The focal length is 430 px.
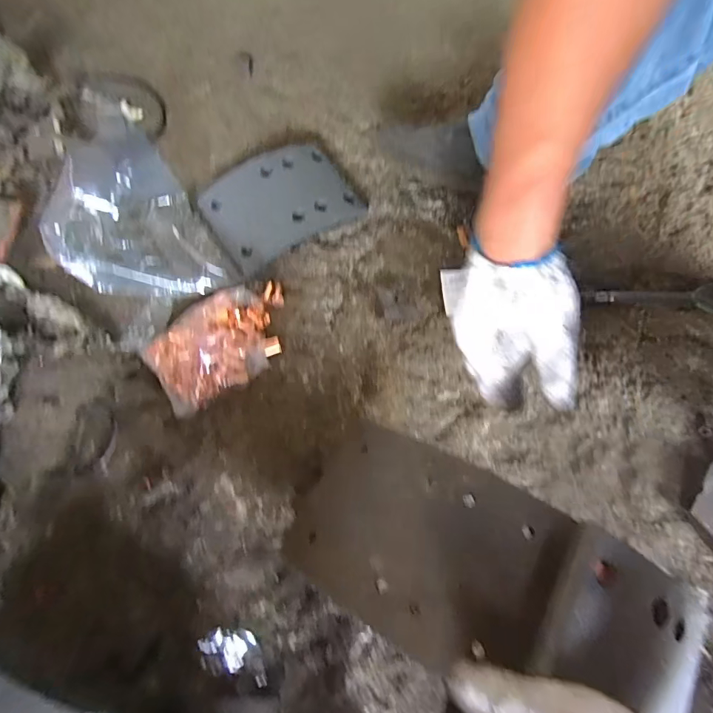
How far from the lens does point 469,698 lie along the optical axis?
0.23 m

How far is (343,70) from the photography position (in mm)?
707

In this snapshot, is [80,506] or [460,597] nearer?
[460,597]

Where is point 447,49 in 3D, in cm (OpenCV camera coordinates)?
(15.1, -50.9, 71.5)

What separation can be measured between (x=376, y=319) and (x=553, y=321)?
0.24m

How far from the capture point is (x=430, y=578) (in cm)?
28.8

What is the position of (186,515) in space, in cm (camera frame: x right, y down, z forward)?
(-17.7, 16.6, 44.9)

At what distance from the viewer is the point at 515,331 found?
30.5 cm

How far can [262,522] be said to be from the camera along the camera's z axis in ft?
1.45

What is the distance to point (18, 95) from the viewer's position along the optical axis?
2.072ft

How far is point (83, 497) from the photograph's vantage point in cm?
45.1

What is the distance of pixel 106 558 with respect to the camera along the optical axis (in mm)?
433

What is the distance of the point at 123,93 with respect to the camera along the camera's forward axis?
655mm

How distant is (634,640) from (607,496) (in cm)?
21.1

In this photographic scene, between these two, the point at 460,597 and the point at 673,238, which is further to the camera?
the point at 673,238

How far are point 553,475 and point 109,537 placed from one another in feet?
1.53

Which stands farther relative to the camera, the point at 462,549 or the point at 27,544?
the point at 27,544

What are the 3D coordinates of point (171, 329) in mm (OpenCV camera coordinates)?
(-212, -31, 497)

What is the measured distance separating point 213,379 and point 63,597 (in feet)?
0.82

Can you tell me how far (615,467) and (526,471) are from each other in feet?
0.33

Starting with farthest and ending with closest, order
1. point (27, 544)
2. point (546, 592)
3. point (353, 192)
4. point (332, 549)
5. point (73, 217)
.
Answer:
point (353, 192) → point (73, 217) → point (27, 544) → point (332, 549) → point (546, 592)

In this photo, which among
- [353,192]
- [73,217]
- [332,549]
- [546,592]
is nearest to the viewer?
[546,592]

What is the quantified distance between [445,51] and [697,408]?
2.147 feet
